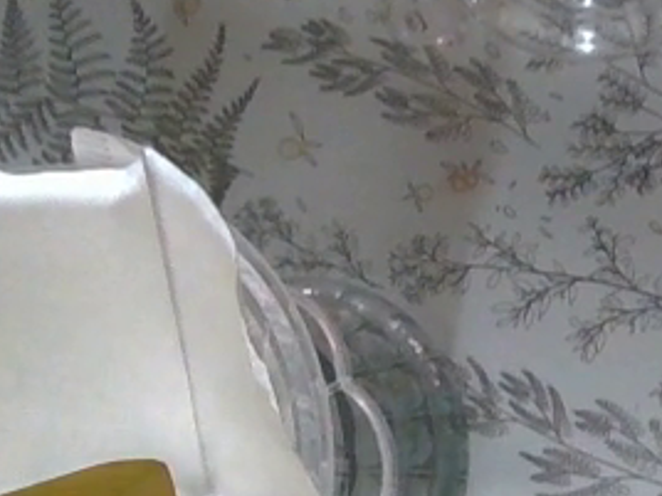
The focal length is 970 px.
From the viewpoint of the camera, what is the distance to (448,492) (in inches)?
12.49

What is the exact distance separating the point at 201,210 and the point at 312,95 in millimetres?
203

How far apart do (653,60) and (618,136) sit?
0.031m

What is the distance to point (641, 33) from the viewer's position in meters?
0.329

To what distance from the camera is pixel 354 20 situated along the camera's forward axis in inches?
14.09

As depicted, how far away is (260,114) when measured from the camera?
14.19 inches

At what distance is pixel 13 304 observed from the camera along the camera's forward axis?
178mm

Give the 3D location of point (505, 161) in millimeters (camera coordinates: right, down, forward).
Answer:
(61, -30, 333)

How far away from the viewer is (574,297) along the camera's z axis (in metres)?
0.319

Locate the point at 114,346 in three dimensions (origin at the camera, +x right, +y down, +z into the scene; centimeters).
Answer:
(-3.7, 1.7, 17.9)

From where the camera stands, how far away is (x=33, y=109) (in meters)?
0.384

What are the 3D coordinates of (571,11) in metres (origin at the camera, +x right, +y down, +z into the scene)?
(0.087, -0.086, 0.337)

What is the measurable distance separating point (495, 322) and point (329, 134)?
90mm

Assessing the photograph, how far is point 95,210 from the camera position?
167 millimetres

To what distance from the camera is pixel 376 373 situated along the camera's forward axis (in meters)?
0.330

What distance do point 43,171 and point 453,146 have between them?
197 mm

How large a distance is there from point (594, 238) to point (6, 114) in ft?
0.744

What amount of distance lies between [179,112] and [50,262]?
0.203 m
